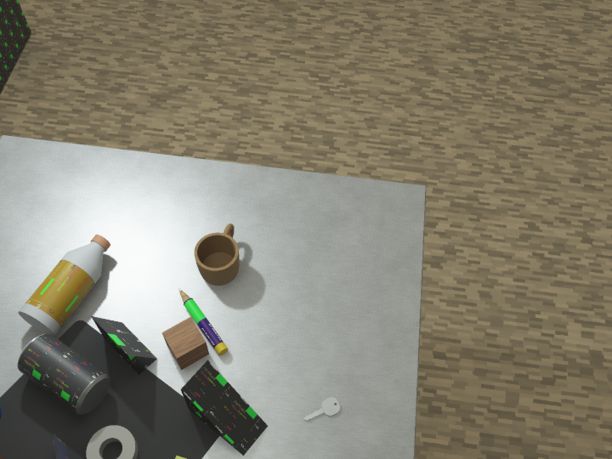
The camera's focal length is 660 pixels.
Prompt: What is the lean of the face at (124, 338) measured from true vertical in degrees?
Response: 24°

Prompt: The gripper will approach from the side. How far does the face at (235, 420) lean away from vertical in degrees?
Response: 50°

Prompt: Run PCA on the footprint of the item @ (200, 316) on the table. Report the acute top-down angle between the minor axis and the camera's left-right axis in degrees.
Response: 38°

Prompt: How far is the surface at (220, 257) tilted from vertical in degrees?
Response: 90°

